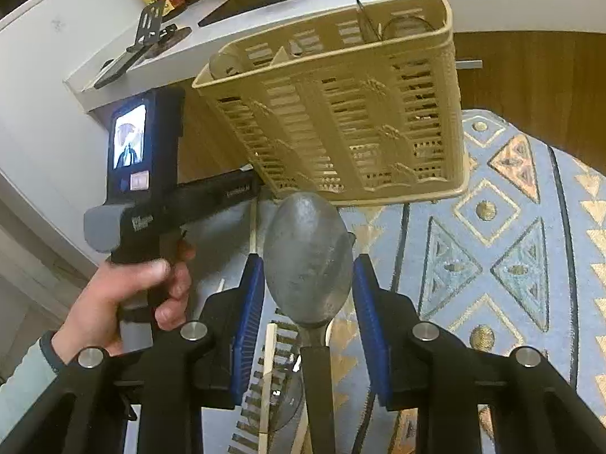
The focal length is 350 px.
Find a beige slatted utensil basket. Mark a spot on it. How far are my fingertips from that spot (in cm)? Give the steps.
Where the fingertips would meet: at (312, 279), depth ≈ 12.9 cm
Beige slatted utensil basket: at (340, 116), depth ≈ 22.9 cm
Ahead = object depth - fingertip depth = 22.9 - 12.9 = 10.0 cm
Right of the fingertips ≈ 1.9 cm
Down from the fingertips ≈ -8.2 cm
Straight-line distance = sqrt(ahead^2 + right^2 + down^2) = sqrt(10.0^2 + 1.9^2 + (-8.2)^2) = 13.1 cm
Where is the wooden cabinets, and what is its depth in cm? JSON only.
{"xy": [593, 88], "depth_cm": 31.8}
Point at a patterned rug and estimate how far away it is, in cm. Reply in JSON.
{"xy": [565, 268], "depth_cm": 18.7}
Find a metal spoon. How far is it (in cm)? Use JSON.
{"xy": [308, 262], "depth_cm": 12.0}
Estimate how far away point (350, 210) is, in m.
0.298
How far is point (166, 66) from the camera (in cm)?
49.3
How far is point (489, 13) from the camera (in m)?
0.297
